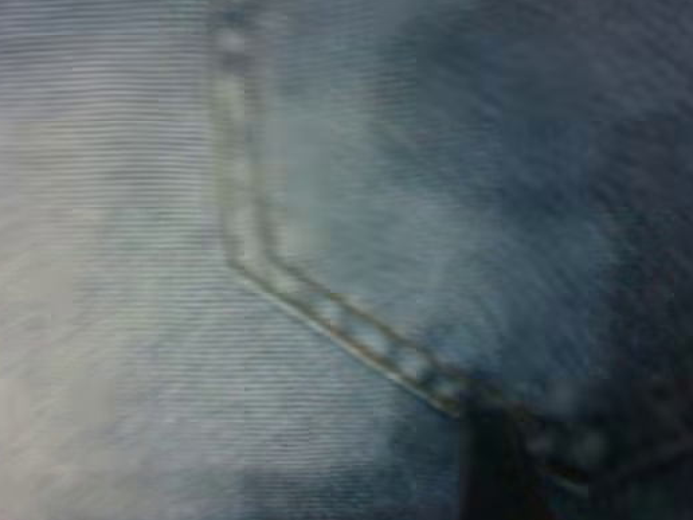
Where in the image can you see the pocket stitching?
x=344, y=327
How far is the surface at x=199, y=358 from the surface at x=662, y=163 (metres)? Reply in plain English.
Going straight from the surface at x=199, y=358 to the surface at x=662, y=163 covers 0.074 m.
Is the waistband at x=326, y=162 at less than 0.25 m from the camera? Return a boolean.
I don't see any waistband in this image.
